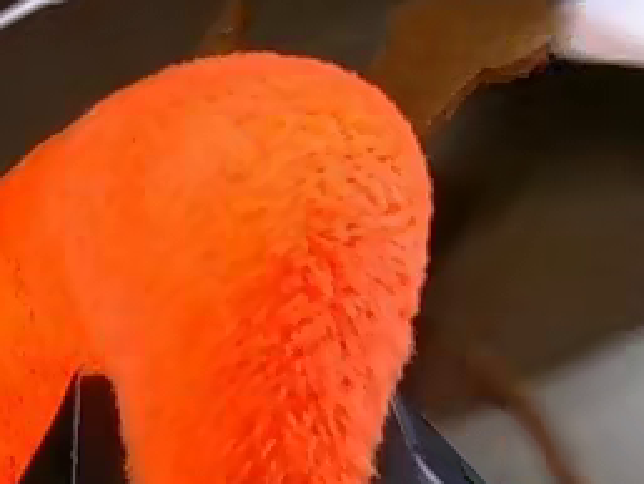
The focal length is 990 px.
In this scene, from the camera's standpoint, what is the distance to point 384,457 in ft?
0.22

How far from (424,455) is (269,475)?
15 mm

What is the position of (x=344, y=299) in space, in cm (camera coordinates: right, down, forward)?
(0.1, 0.4, 6.7)

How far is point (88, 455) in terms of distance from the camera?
0.07 meters

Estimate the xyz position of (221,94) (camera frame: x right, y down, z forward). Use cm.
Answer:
(-0.8, -1.2, 8.0)

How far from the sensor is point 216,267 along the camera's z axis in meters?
0.07

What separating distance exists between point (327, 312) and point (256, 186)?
0.01 meters

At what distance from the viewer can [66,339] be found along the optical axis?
0.09 meters

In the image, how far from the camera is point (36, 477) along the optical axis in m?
0.07

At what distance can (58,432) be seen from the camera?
0.236 ft

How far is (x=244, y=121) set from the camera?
0.246 ft

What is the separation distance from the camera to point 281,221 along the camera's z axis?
68 mm

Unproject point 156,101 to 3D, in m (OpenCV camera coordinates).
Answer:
(-0.014, -0.012, 0.084)

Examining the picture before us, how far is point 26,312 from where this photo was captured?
9.8 centimetres
